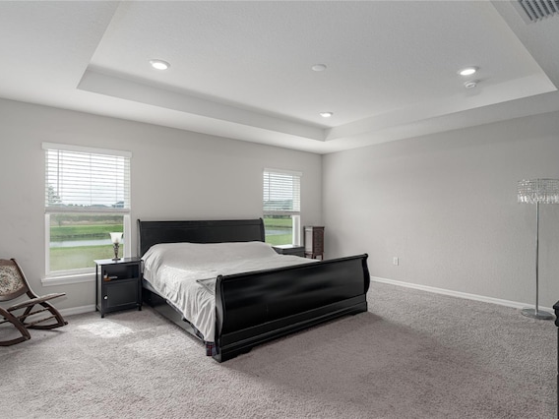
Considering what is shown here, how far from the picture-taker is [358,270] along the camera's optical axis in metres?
4.14

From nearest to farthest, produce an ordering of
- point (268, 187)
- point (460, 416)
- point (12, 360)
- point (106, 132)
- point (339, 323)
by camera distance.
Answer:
point (460, 416) → point (12, 360) → point (339, 323) → point (106, 132) → point (268, 187)

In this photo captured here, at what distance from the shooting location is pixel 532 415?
2.00m

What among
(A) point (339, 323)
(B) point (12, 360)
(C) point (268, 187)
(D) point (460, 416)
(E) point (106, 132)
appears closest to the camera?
(D) point (460, 416)

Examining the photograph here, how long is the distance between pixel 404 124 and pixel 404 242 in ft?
6.60

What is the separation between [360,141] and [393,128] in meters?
0.90

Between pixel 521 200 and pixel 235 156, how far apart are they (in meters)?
4.16

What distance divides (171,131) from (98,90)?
4.65 ft

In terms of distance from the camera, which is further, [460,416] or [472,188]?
[472,188]

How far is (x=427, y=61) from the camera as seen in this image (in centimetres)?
311

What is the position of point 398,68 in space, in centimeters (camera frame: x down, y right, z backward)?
(-142, 119, -328)

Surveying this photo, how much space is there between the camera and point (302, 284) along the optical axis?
3.46 metres

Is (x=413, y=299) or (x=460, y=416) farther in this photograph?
(x=413, y=299)

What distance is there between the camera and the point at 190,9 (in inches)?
93.2

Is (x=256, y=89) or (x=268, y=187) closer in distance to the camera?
(x=256, y=89)

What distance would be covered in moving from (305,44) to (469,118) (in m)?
2.76

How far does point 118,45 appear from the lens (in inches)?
116

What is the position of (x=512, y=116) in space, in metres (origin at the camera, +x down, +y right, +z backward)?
(-1.21, 3.04, -4.21)

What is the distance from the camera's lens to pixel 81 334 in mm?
3452

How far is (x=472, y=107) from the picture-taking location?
392cm

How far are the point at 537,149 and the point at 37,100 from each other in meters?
6.05

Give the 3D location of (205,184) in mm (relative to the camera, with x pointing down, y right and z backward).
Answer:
(-396, -1165, -5277)

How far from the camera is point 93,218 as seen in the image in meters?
4.41
